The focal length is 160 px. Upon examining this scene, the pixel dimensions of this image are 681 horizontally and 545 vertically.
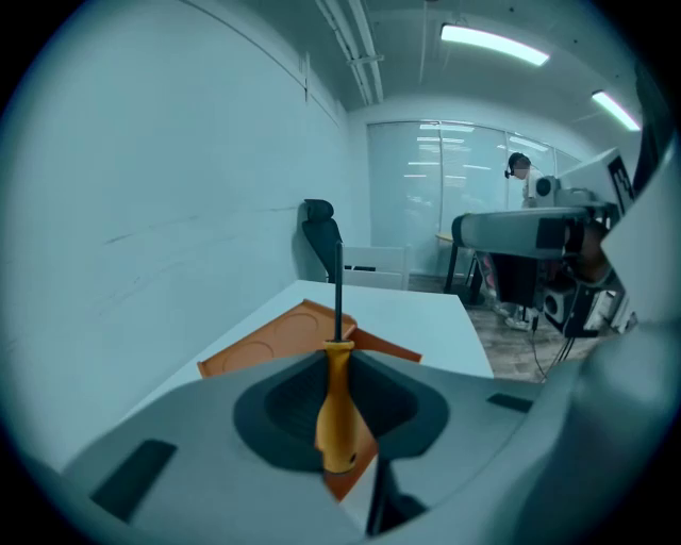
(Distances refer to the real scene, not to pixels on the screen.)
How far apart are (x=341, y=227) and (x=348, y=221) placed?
32.6cm

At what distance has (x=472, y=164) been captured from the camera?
66.68 inches

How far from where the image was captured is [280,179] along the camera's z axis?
86.7cm

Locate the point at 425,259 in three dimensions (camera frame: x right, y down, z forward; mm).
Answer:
(1390, -223, 2417)

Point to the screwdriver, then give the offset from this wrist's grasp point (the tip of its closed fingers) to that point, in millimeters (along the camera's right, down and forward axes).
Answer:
(337, 410), offset (-9, 42, -19)

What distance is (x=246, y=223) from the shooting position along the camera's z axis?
68.7 centimetres

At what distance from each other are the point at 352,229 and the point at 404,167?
4.052 ft

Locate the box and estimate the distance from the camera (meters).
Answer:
(266, 346), 0.242 meters

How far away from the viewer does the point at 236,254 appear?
2.142ft

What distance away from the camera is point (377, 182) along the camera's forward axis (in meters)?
2.221

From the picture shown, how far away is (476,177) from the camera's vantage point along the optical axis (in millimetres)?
1748

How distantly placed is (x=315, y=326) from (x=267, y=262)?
2.238 feet

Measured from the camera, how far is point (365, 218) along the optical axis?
2449 millimetres

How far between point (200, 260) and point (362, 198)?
2.328 metres

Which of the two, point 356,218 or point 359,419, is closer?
point 359,419

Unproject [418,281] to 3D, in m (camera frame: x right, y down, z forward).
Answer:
(1.240, 0.135, 2.357)

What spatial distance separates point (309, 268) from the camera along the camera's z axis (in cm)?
128.3

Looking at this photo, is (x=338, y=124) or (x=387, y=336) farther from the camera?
(x=338, y=124)

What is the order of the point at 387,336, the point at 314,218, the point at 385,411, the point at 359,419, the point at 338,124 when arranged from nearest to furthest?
the point at 385,411 < the point at 359,419 < the point at 387,336 < the point at 314,218 < the point at 338,124
